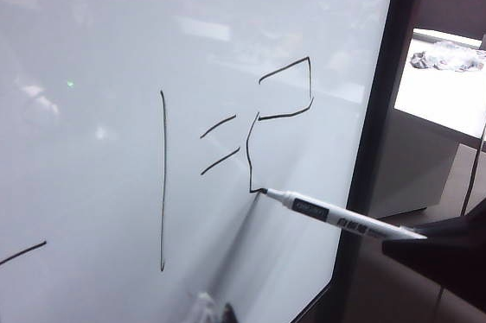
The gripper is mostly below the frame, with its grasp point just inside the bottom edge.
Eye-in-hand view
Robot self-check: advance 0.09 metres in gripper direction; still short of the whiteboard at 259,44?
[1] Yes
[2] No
[1] Yes
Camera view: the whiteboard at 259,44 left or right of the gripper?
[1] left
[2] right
[2] right
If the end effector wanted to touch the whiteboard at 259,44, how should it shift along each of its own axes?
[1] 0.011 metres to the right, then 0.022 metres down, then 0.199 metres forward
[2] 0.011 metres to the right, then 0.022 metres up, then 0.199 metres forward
[2] 0.011 metres to the right, then 0.022 metres up, then 0.199 metres forward
